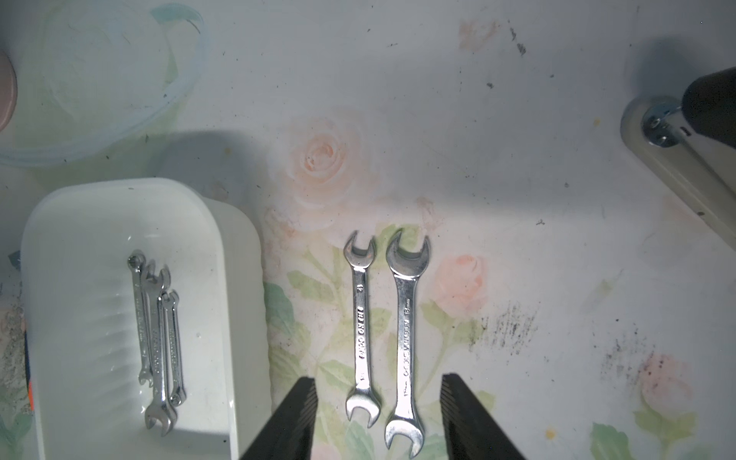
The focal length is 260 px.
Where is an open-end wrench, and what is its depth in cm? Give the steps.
Location: (170, 299)
Endpoints: (169, 293), (178, 406)
Apparent size = √((178 - 169)² + (406 - 293)²) = 113 px
Physical size ≈ 10.1 cm
Distance = focal length · physical size / apparent size = 260 · 10.1 / 113 = 23.2 cm
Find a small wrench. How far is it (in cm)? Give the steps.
Location: (159, 411)
Endpoints: (158, 276), (160, 422)
Apparent size = √((160 - 158)² + (422 - 276)²) = 146 px
Physical size ≈ 13.0 cm
Distance = focal length · physical size / apparent size = 260 · 13.0 / 146 = 23.2 cm
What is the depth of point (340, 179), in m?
0.22
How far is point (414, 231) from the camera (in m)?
0.21
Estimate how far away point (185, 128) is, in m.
0.24
